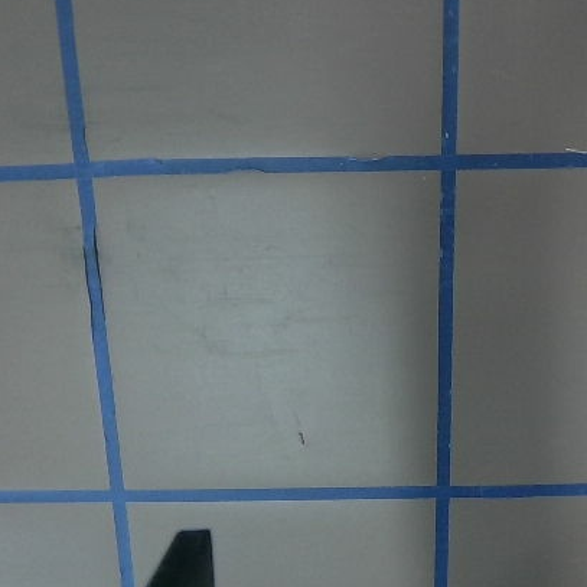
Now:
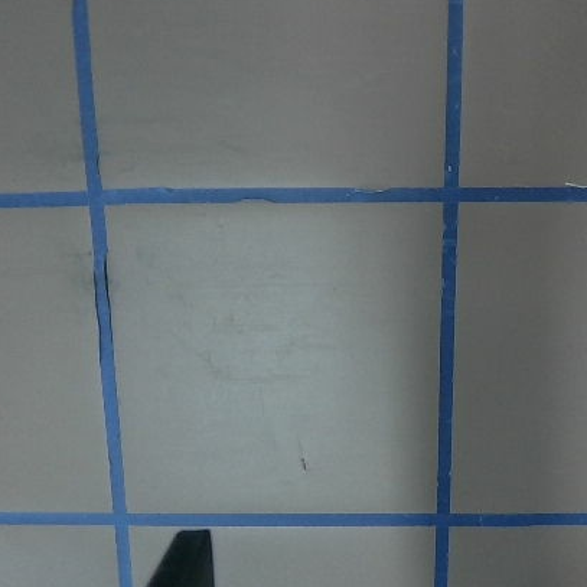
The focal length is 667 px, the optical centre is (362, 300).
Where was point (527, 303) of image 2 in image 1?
[527, 273]
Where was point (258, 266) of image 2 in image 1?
[252, 238]
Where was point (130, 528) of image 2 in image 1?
[128, 505]
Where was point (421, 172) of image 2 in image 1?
[418, 139]
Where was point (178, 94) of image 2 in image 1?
[165, 61]
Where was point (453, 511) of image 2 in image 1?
[453, 483]
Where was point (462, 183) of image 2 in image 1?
[459, 150]
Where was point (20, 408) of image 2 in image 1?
[13, 386]
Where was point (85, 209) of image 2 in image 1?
[73, 182]
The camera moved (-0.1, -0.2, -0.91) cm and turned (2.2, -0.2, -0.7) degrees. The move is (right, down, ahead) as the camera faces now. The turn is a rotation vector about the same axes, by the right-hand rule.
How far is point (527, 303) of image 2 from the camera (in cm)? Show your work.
Match in image 1: (527, 273)
Lens distortion: small
With the camera's turn undone = (527, 273) rotated by (-2.2, 0.2, 0.7) degrees = (530, 301)
Parallax in x = 530 - 527 = 3 px, too small to triangulate
Depth ≈ 46.4 cm
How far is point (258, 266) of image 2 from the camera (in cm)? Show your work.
Match in image 1: (252, 238)
Lens distortion: small
With the camera's turn undone = (252, 238) rotated by (-2.2, 0.2, 0.7) degrees = (255, 262)
Parallax in y = 262 - 266 = -4 px, too small to triangulate
Depth ≈ 46.1 cm
